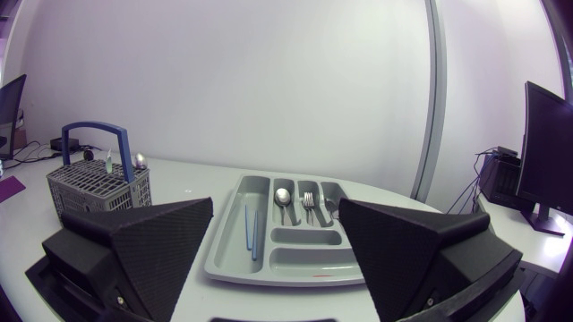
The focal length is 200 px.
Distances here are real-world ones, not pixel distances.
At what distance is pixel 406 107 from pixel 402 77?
0.456 feet

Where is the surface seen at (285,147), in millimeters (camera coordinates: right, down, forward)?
(27, -14, 802)

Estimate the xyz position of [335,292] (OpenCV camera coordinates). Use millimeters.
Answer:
(86, 214, 245)

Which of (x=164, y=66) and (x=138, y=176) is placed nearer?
(x=138, y=176)

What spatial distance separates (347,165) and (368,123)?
195mm

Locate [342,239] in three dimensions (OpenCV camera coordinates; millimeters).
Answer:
(112, 155, 320)

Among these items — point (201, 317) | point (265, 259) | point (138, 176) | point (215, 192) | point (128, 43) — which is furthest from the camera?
point (128, 43)

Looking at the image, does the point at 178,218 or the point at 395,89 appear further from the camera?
the point at 395,89

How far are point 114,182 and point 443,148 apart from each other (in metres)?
1.257

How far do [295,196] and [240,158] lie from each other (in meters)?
0.374

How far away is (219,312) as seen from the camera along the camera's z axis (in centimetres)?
19.3

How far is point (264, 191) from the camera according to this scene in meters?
0.566

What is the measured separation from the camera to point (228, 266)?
28.2 cm

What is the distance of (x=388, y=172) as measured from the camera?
837mm

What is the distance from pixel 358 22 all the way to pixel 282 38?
34.2cm

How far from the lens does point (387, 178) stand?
0.844m

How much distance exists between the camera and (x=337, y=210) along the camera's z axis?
49.7cm

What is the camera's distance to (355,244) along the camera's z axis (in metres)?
0.079

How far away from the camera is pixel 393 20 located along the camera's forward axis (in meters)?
0.682

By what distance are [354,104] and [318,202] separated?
1.523ft

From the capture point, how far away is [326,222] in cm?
41.4

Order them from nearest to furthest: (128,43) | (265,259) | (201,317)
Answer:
(201,317), (265,259), (128,43)

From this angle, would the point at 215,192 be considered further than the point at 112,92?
No
